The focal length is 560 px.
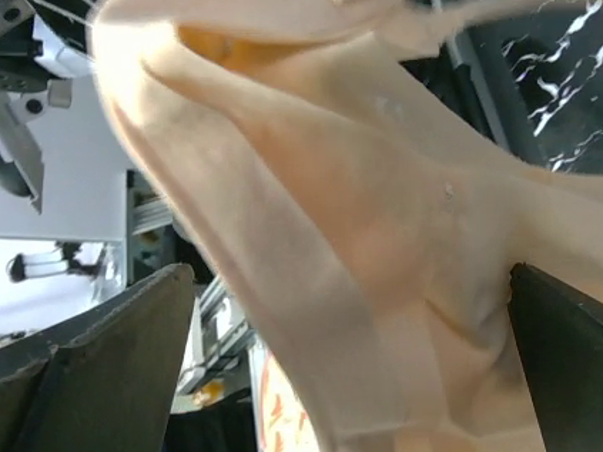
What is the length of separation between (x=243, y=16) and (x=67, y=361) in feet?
0.206

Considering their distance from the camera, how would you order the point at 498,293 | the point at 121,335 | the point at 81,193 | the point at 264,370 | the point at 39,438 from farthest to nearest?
the point at 81,193 → the point at 264,370 → the point at 498,293 → the point at 121,335 → the point at 39,438

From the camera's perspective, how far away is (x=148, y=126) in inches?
3.57

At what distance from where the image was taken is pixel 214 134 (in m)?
0.092

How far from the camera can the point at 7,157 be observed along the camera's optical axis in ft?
2.224

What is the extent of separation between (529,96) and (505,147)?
43 mm

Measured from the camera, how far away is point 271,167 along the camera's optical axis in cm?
9.4

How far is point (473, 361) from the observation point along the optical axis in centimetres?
12.5

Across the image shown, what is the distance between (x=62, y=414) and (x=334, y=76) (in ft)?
0.230

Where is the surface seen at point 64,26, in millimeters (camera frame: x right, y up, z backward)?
(-82, 70, -199)

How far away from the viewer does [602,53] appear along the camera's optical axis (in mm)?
342

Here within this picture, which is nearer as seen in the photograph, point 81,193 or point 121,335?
point 121,335

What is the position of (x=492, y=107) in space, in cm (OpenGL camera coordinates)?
(15.5, 9.6, -43.6)

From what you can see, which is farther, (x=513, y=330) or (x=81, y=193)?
(x=81, y=193)

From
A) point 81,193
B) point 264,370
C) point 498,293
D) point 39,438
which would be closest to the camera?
point 39,438

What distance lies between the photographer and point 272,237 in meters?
0.097

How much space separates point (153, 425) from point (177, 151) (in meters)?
0.065

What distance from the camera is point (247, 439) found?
102.5 cm

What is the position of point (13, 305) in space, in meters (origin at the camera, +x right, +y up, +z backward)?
(-1.194, -0.329, -2.453)

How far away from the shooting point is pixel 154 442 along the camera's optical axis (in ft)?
0.409

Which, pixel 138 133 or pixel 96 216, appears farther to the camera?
pixel 96 216

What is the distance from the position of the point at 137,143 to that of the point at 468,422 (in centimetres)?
9.3
